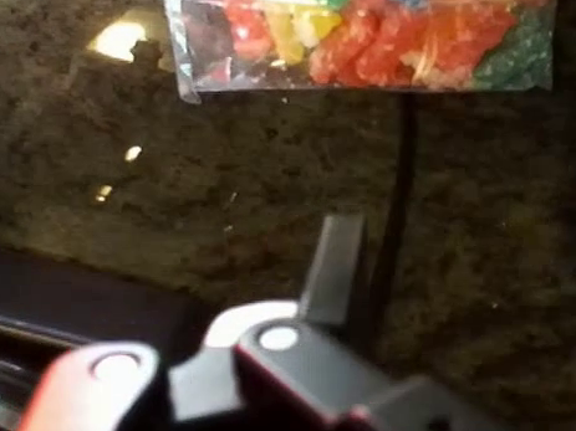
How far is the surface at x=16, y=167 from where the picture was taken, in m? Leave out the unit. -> 0.379
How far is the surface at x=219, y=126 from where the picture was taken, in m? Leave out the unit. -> 0.351
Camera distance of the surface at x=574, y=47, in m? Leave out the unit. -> 0.305
